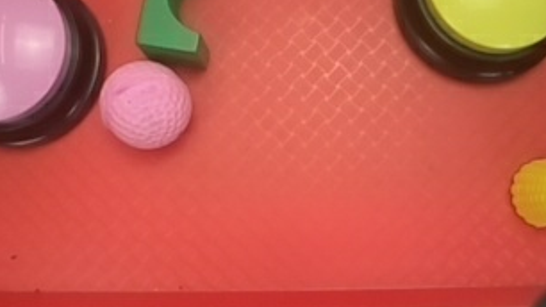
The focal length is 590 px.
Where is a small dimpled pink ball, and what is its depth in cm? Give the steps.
Location: (147, 107)
Endpoints: (112, 72), (178, 138)
Apparent size = √((178 − 112)² + (138 − 72)²) = 93 px
True size ≈ 4.1 cm
Distance = focal length × true size / apparent size = 590 × 4.1 / 93 = 26.0 cm
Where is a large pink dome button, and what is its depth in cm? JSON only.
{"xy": [0, 50], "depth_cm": 26.1}
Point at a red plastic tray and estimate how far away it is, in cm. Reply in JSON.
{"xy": [300, 272], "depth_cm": 28.7}
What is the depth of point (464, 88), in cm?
29.7
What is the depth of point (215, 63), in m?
0.294
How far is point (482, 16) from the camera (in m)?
0.264
